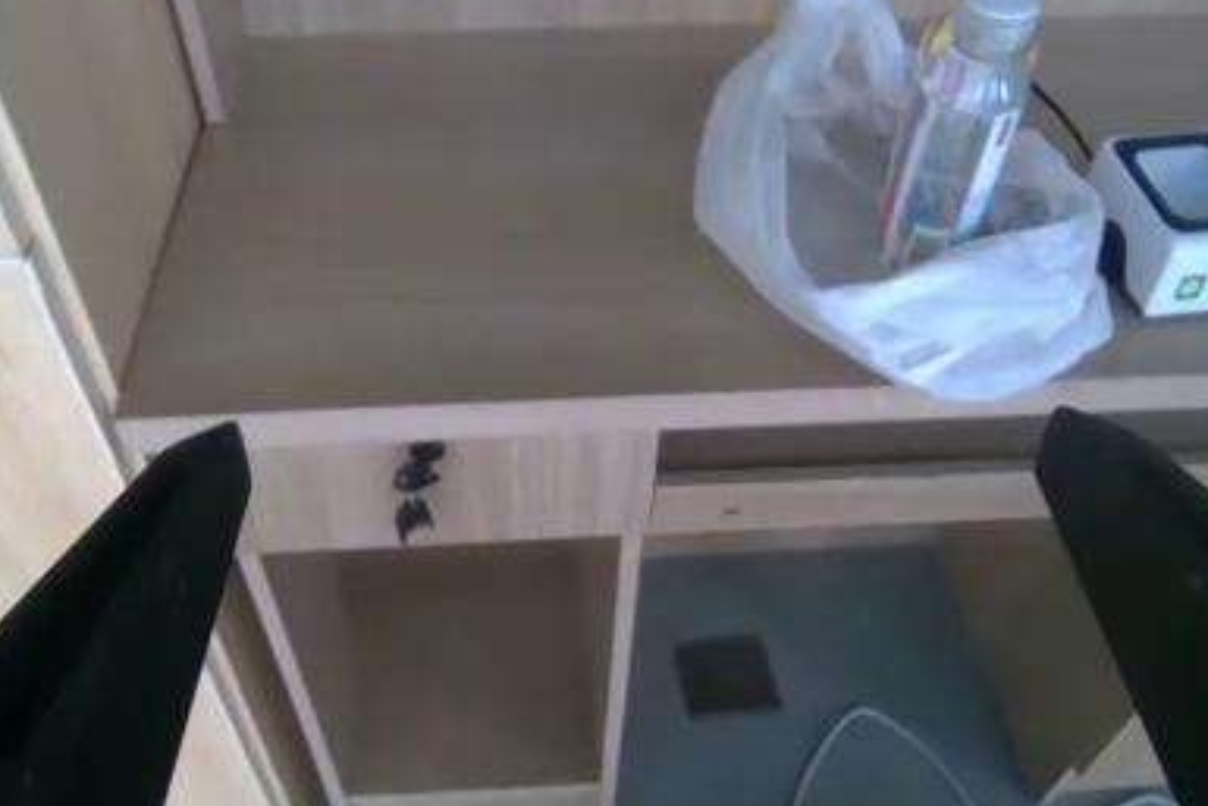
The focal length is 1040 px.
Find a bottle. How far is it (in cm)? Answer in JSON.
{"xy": [971, 83], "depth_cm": 54.6}
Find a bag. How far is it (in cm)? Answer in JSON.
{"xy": [971, 324], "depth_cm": 55.6}
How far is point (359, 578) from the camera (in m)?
1.16
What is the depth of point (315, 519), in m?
0.68
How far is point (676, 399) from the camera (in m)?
0.61
